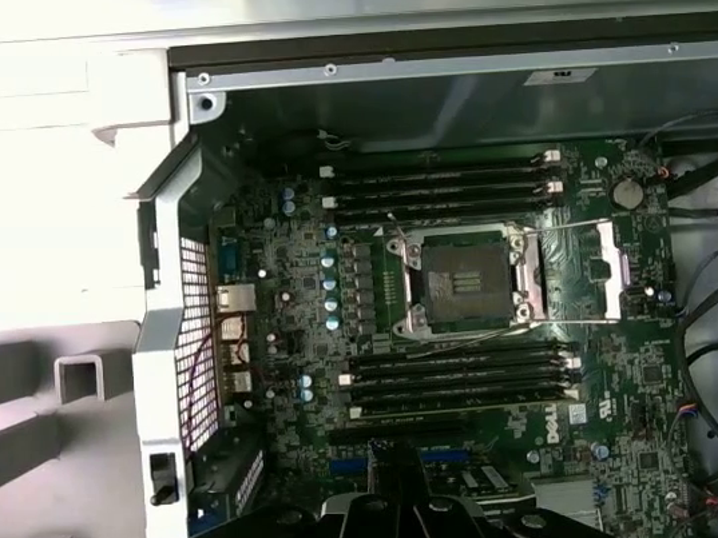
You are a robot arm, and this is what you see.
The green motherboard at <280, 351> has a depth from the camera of 0.346 m.
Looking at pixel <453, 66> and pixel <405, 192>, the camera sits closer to pixel <453, 66>.
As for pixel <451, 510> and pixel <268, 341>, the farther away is pixel <268, 341>.
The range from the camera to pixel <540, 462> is 0.349 m.
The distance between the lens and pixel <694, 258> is 0.367 m.
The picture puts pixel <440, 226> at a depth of 0.354 m.
